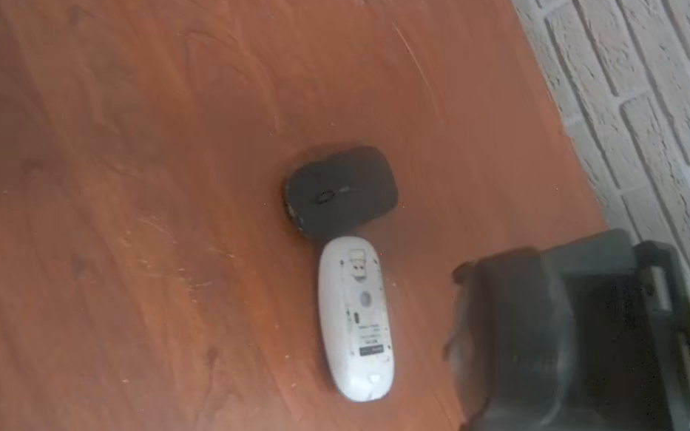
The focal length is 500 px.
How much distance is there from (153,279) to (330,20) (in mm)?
271

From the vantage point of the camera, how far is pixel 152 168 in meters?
0.329

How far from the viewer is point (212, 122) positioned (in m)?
0.361

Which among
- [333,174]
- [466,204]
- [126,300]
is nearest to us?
[126,300]

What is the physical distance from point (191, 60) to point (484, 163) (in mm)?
327

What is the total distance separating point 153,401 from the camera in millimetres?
299

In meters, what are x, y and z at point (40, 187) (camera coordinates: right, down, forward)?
(-0.173, -0.016, 0.290)

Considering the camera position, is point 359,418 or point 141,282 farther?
point 359,418

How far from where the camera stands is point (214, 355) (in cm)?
32.6

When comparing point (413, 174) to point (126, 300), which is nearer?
point (126, 300)

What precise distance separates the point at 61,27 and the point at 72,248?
0.435 ft

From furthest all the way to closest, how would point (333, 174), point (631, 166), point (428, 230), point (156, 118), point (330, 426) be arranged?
point (631, 166) > point (428, 230) > point (333, 174) > point (330, 426) > point (156, 118)

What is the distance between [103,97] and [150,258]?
101mm

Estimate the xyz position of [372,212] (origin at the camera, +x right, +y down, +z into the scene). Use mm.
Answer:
(23, -3, 409)

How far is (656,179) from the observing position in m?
0.653

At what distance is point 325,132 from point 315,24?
0.099m

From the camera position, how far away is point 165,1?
361 millimetres

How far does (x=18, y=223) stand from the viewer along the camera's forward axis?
280mm

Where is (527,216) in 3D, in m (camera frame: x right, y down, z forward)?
(0.212, 0.000, 0.568)

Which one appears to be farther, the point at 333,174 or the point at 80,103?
the point at 333,174

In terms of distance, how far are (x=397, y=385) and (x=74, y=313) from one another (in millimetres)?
237

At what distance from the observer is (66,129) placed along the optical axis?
0.998 ft

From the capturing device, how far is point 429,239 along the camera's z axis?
0.463m
